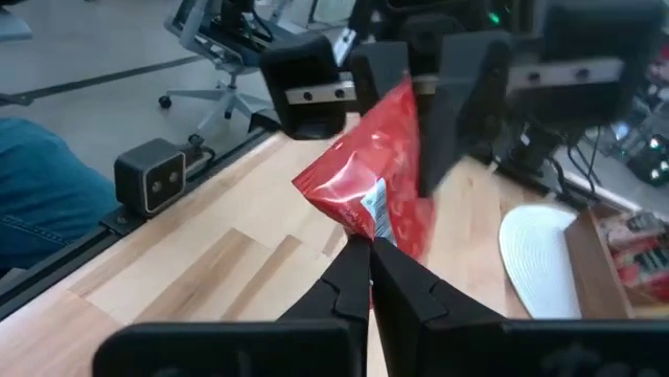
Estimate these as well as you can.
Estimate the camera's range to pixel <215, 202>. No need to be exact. 31 cm, roughly.
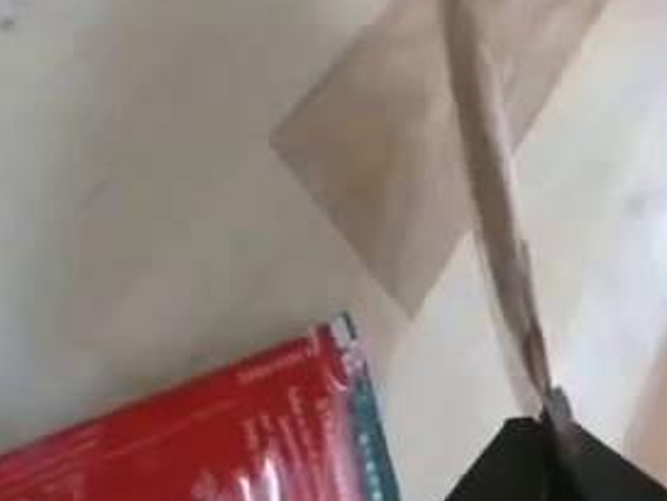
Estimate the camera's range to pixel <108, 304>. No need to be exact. 12 cm, roughly.
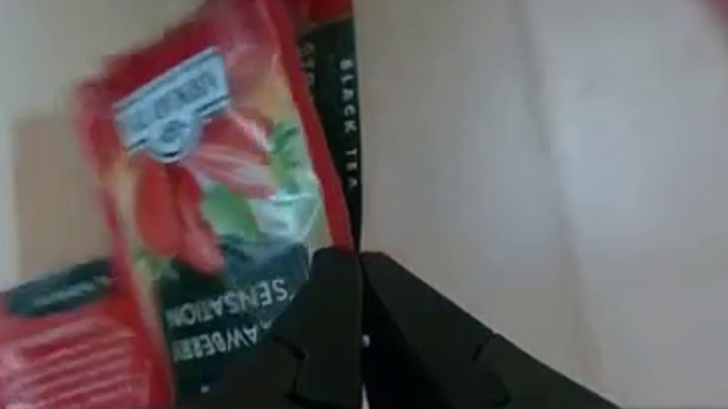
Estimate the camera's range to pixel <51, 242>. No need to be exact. 16 cm, roughly.
